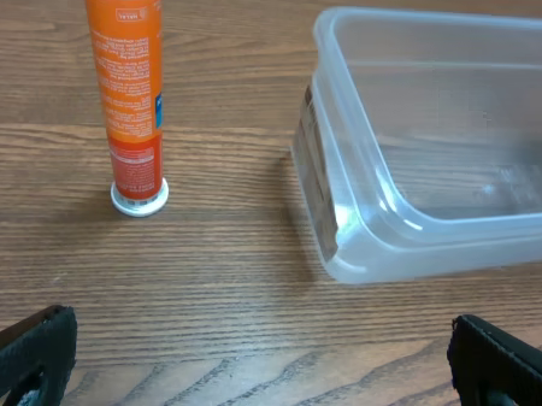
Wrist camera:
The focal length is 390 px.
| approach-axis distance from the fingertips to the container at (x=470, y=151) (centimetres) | 23.9 |
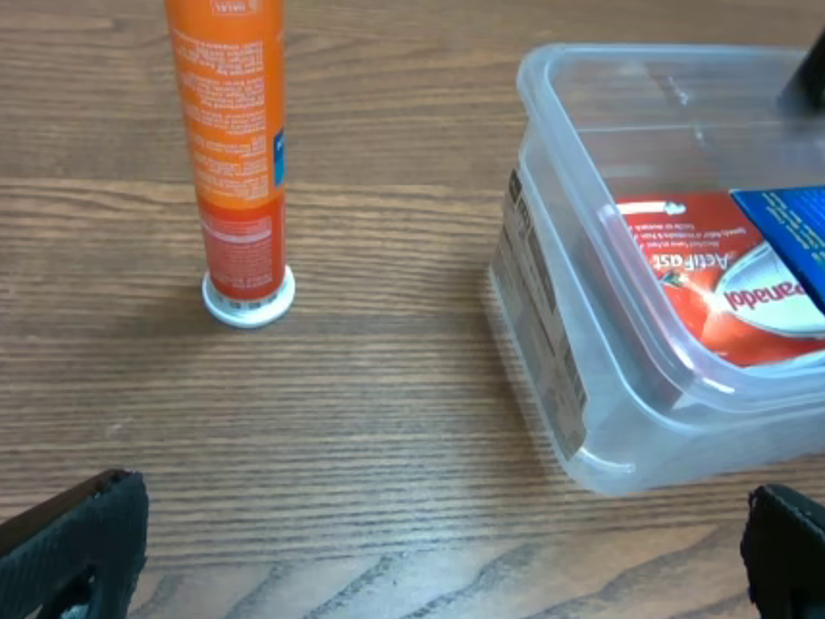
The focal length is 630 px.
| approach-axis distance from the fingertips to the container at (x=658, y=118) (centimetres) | 18.6 |
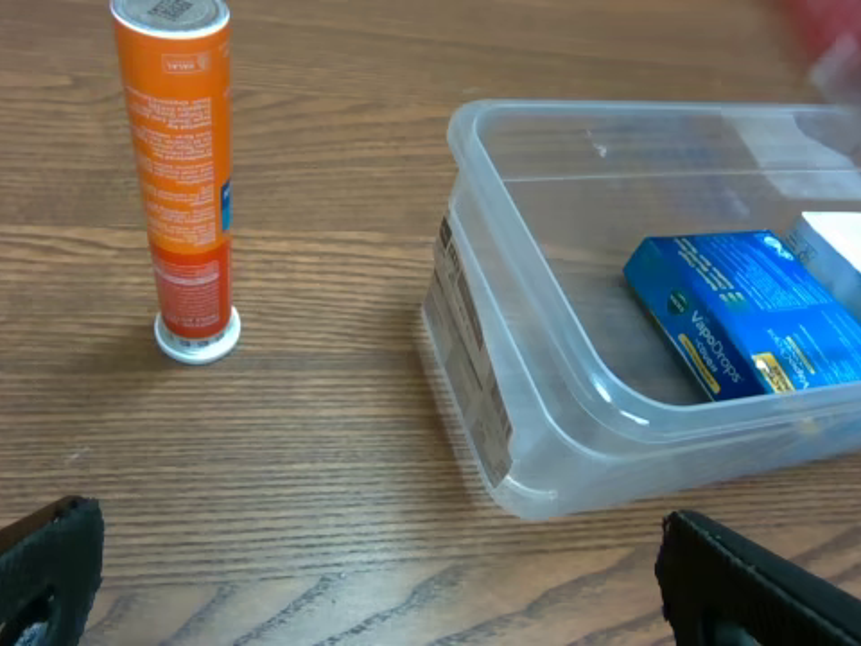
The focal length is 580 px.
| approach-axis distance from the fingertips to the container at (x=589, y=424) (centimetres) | 5.9 |
